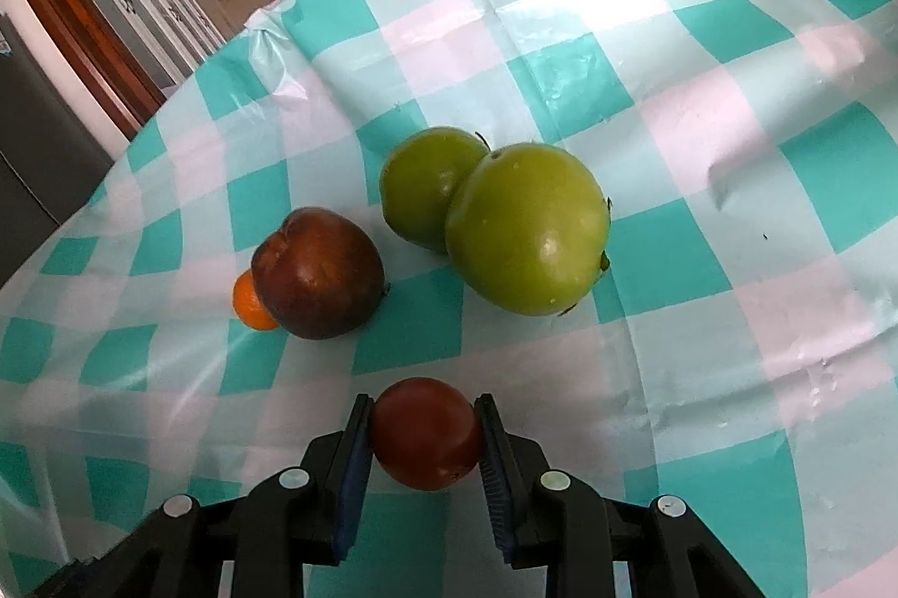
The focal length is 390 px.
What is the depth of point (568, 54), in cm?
16.9
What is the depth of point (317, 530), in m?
0.067
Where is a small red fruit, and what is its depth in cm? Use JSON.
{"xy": [426, 433], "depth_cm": 10.1}
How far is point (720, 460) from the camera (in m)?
0.082
